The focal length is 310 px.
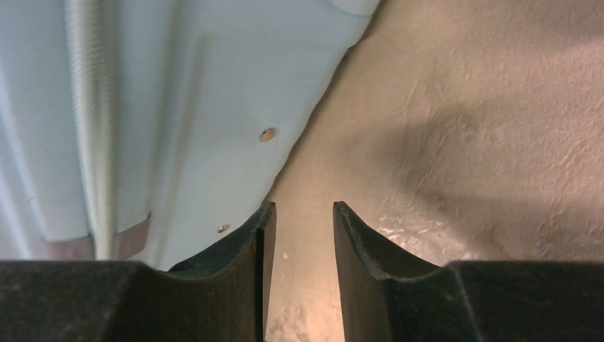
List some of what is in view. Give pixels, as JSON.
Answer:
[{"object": "zip band", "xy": [89, 107]}]

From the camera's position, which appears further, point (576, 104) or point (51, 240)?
point (51, 240)

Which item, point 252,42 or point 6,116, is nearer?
point 6,116

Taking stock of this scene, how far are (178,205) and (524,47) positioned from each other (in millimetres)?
173

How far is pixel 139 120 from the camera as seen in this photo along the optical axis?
11.7 centimetres

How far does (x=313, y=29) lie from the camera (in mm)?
131

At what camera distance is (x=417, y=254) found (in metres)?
0.16

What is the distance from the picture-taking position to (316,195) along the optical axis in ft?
0.69

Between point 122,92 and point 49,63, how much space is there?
0.067 feet

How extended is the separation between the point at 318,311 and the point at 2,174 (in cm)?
19.4

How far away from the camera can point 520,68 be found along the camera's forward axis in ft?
0.37

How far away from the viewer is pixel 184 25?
10.4 cm

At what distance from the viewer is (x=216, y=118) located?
142 millimetres

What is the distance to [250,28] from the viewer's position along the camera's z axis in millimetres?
116

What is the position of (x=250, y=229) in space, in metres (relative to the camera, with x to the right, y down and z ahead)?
(-0.019, 0.018, 0.104)

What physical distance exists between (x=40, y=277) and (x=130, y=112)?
0.09 metres

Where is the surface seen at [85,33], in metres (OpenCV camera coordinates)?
(-0.063, -0.040, 0.087)
